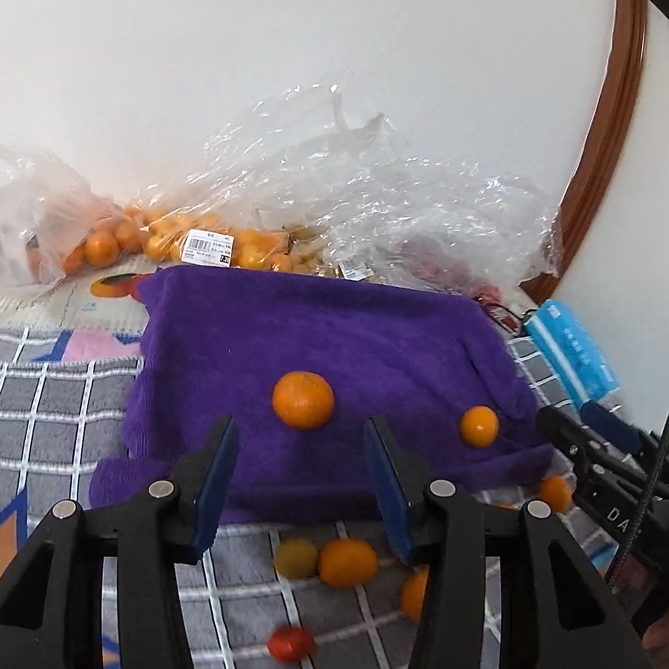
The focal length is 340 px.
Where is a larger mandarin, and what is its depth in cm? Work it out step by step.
Location: (302, 399)
Edges: (273, 391), (333, 409)
Span in pixels = √((333 - 273)² + (409 - 391)²) = 63 px
Physical span ≈ 4.3 cm
Distance from the camera = focal length · physical span / span in pixels = 340 · 4.3 / 63 = 23.2 cm
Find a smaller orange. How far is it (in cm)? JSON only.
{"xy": [479, 426], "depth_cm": 23.8}
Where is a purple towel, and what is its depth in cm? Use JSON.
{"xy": [335, 330], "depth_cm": 31.6}
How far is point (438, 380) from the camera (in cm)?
29.7
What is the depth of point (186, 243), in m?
0.330
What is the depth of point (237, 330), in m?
0.284
